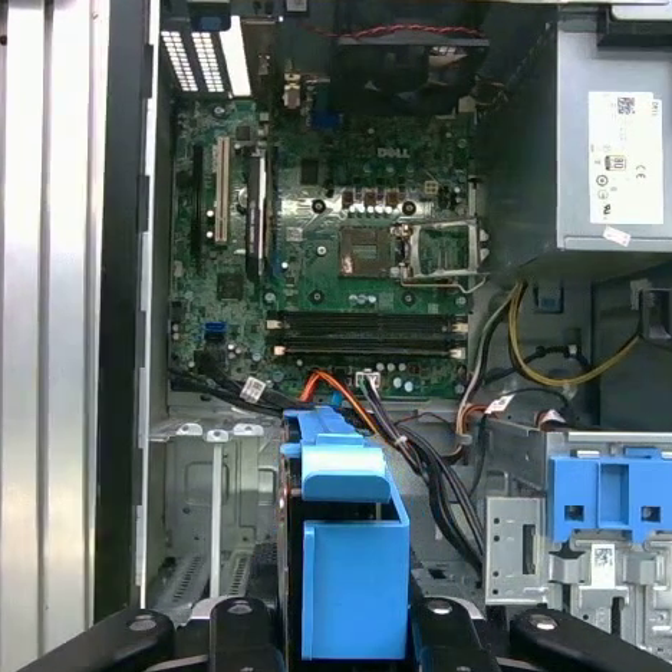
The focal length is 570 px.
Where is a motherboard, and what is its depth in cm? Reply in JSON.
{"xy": [326, 243], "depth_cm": 47.0}
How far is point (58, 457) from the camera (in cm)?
48.4
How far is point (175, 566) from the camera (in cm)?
43.8
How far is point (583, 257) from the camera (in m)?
0.35
